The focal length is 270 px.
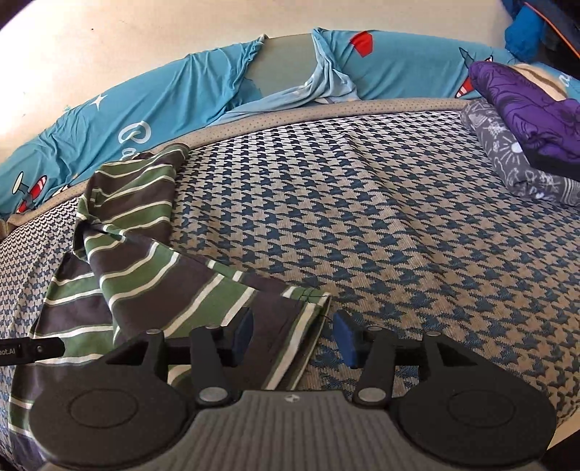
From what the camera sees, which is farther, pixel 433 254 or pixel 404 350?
pixel 433 254

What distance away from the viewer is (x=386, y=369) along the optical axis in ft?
0.218

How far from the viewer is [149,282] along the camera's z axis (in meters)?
0.206

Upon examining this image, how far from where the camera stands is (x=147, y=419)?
0.043 m

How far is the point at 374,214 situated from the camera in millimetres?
247

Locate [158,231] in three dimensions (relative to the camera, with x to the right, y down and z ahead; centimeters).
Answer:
(-14.8, -2.2, 27.4)

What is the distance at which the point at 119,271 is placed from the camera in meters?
0.210

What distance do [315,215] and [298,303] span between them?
106 millimetres

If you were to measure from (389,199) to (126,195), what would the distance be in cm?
33.5

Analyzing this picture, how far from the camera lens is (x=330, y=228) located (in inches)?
9.67

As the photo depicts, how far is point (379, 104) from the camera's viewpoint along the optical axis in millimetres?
429

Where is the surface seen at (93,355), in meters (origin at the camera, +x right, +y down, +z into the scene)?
(-0.169, 0.088, 0.171)

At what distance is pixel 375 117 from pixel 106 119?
0.516 m

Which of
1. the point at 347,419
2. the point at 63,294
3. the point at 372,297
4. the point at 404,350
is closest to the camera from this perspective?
the point at 347,419

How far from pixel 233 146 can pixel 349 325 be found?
1.207 ft

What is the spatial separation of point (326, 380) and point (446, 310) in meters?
0.093

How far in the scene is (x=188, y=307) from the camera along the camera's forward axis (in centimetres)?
19.0

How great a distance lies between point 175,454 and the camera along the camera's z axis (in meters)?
0.036

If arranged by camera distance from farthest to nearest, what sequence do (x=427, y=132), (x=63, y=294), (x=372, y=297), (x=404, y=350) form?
(x=427, y=132) > (x=63, y=294) > (x=372, y=297) > (x=404, y=350)

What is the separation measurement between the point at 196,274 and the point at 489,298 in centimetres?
23.3

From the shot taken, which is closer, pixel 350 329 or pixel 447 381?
pixel 447 381

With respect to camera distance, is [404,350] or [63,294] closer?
[404,350]

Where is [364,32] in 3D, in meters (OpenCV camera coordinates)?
(0.144, -0.434, 0.391)
